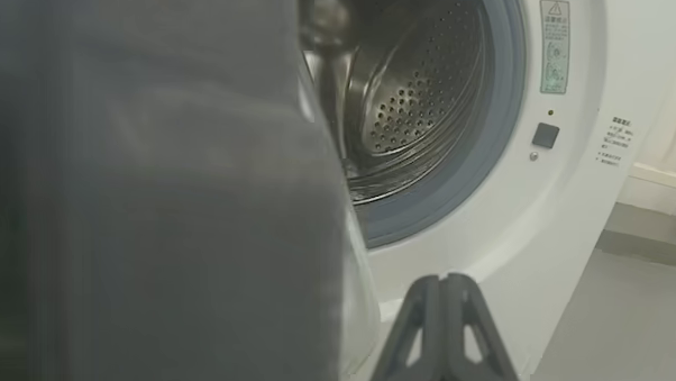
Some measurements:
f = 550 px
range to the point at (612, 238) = 1.397 meters
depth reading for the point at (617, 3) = 0.411 meters
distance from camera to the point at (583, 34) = 0.436 meters
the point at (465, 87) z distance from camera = 0.471 meters
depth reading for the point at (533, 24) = 0.436 meters
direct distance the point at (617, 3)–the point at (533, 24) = 0.068 meters
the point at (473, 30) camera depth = 0.445 meters
